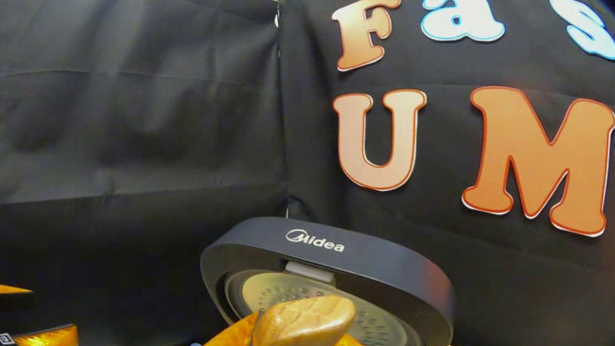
How far apart, point to point, are the lid at (325,276) and the point at (422,321)?
0.06 meters
Give me the depth of the lid at (325,276).
0.13 meters
What's the z-distance of the point at (422,321) from the camera?
0.12 meters
How much is the distance from the point at (364,118) to the point at (248,234)?
0.65 meters
How far away does the point at (201,182) sit from the point where this was shot?
0.85 meters
distance camera the point at (181,43)
0.76 meters
